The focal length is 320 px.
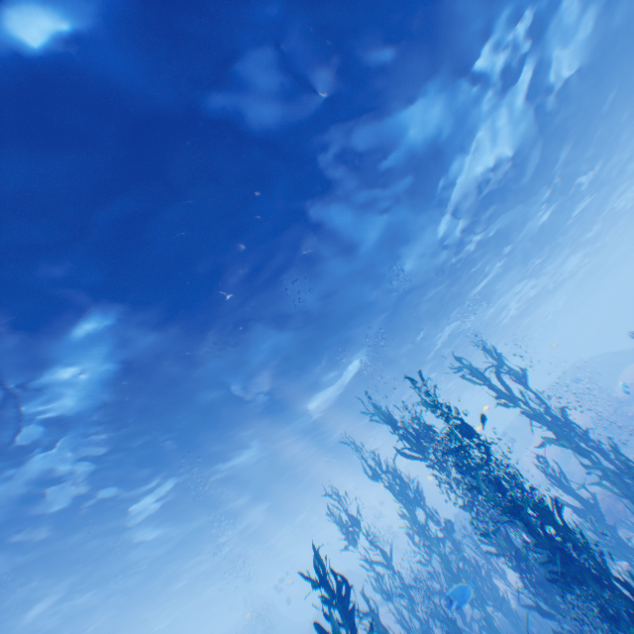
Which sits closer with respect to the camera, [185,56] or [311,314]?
[185,56]

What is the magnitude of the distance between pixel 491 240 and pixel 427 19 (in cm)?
1244

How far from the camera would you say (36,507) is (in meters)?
10.8

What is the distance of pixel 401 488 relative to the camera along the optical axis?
38.3 feet

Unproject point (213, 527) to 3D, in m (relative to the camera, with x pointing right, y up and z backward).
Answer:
(-7.28, -14.81, -22.30)

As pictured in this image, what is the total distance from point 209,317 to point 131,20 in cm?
664

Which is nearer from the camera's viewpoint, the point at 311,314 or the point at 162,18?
the point at 162,18

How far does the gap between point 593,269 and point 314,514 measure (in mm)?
47125

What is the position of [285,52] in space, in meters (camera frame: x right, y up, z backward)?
(-0.62, 5.30, -6.34)

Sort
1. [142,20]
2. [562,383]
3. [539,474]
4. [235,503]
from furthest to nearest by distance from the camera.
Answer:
[562,383] → [539,474] → [235,503] → [142,20]

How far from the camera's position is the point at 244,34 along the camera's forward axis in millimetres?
5793

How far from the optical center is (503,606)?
10664mm

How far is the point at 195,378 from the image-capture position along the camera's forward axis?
11.1 meters

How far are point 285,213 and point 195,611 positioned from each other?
50518 millimetres

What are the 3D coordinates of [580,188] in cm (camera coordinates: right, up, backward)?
(1639, 799, -1975)

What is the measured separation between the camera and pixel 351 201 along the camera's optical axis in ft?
32.3

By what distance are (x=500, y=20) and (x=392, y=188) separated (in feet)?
16.2

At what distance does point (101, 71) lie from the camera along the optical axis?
5.10m

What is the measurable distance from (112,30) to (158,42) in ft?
2.17

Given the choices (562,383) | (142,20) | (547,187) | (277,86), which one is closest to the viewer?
(142,20)

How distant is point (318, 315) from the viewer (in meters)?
12.8

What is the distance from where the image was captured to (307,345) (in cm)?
1381

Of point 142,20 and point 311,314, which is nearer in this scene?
point 142,20
